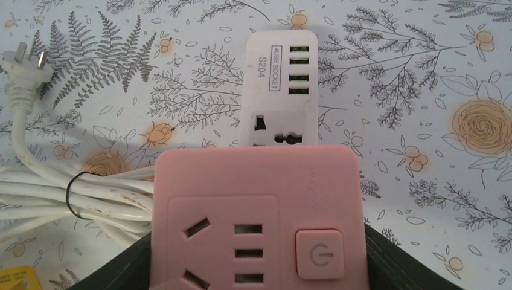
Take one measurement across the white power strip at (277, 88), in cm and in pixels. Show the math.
Physical size ≈ 4.8 cm
Endpoints: (243, 88), (317, 88)
Size in pixels = 317 - 243 = 74 px
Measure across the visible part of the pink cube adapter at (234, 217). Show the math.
Physical size ≈ 5.8 cm
Endpoints: (154, 217), (363, 217)
Size in pixels = 363 - 154 = 209 px
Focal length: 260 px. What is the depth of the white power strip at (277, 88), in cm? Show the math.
Depth = focal length × physical size / size in pixels = 260 × 4.8 / 74 = 16.9 cm
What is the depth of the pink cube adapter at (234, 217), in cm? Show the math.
Depth = focal length × physical size / size in pixels = 260 × 5.8 / 209 = 7.2 cm
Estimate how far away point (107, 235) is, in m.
0.187
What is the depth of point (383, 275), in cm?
6.8
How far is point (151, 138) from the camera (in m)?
0.203
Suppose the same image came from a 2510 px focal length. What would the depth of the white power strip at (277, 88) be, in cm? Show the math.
Depth = focal length × physical size / size in pixels = 2510 × 4.8 / 74 = 162.8 cm
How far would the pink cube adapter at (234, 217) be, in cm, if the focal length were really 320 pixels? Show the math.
Depth = focal length × physical size / size in pixels = 320 × 5.8 / 209 = 8.9 cm
